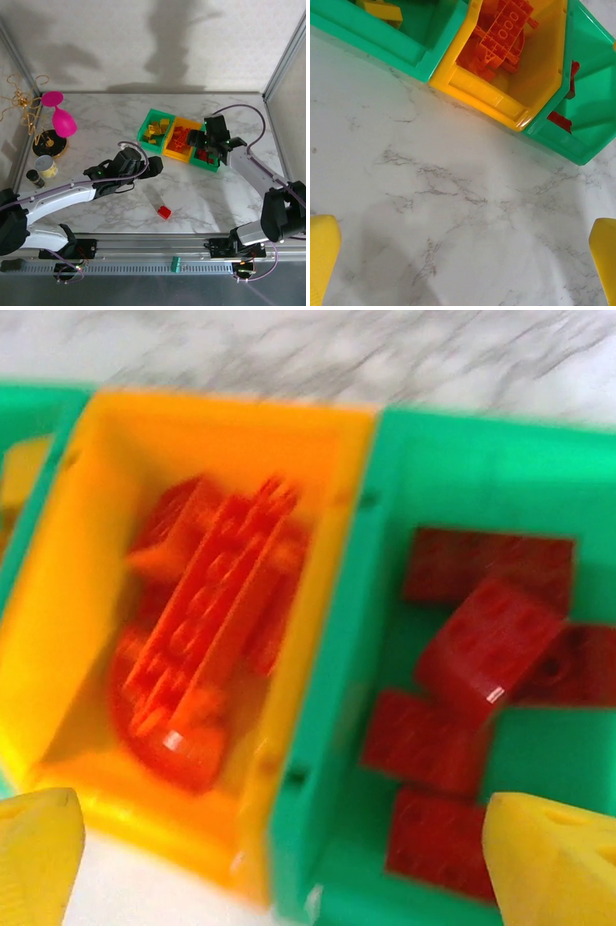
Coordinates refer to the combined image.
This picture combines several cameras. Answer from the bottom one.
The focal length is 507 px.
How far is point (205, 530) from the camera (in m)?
0.22
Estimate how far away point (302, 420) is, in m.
0.18
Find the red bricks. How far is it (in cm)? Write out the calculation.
Position in the image: (487, 657)
Opposite edges: (444, 703), (530, 595)
Apparent size = √((530 − 444)² + (703 − 595)²) = 138 px
Physical size ≈ 5.0 cm
Depth = focal length × physical size / apparent size = 507 × 5.0 / 138 = 18.4 cm
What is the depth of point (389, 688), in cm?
21.9
